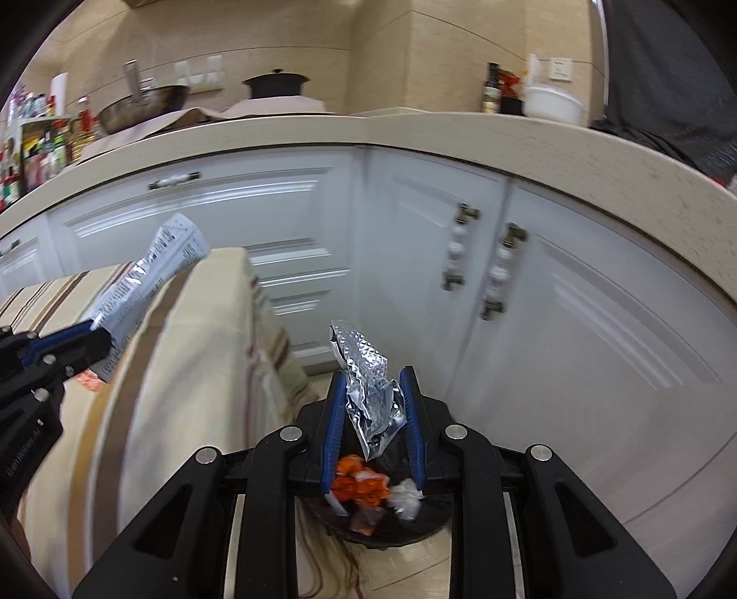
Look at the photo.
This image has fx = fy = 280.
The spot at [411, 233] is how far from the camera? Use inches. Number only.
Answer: 18.8
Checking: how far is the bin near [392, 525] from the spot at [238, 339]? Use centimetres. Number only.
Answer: 34.7
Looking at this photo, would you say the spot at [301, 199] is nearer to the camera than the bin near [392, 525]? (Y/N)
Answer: N.
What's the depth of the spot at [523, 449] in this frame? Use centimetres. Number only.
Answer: 29.6
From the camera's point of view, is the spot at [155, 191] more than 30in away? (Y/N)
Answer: N.
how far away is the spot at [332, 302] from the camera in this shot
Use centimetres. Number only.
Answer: 76.2
